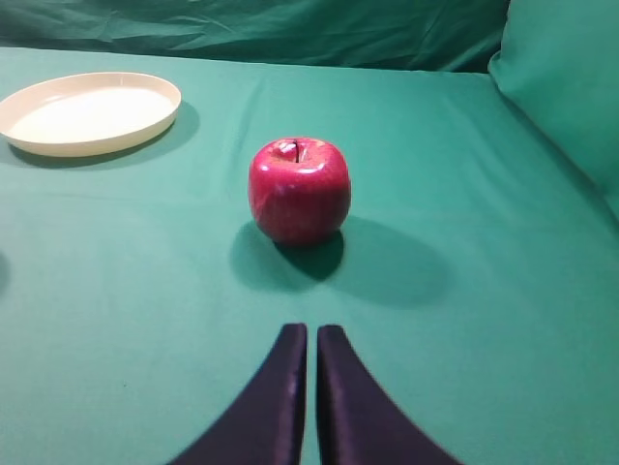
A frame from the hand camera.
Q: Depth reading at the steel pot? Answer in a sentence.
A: This image doesn't seem to have a steel pot in it.
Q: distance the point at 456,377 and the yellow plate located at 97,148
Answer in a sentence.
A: Measured in 3D, the distance from the point at 456,377 to the yellow plate located at 97,148 is 32.7 centimetres.
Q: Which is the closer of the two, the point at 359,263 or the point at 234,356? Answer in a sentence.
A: Comparing how far the point at 359,263 and the point at 234,356 are from the camera, the nearer is the point at 234,356.
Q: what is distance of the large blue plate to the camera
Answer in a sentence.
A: This image doesn't seem to have a large blue plate in it.
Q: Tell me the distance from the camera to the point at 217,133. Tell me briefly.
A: The point at 217,133 is at a depth of 51.1 centimetres.
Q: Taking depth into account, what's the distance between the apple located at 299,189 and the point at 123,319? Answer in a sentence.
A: The actual distance between the apple located at 299,189 and the point at 123,319 is close to 11.9 centimetres.
